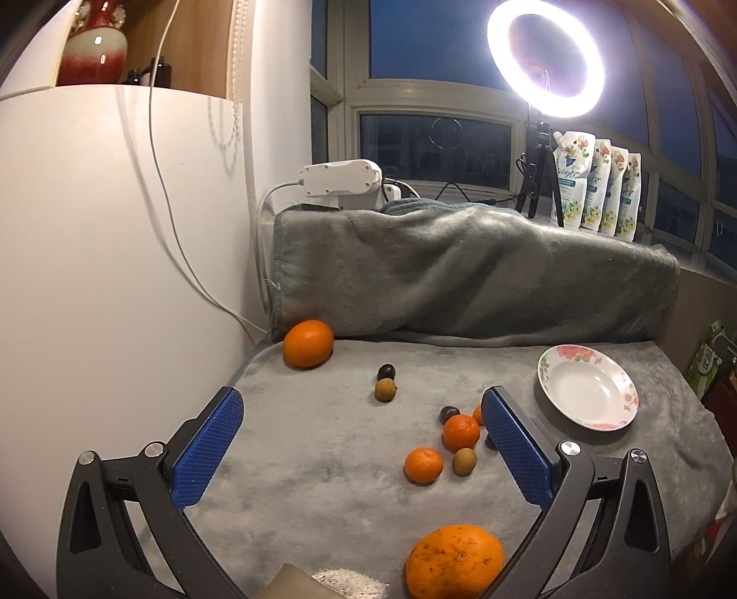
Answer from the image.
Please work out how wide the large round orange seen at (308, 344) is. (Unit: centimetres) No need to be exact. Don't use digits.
Seven centimetres
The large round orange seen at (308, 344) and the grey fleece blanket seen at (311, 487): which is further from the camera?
The large round orange
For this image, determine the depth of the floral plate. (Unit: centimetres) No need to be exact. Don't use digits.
Thirty-one centimetres
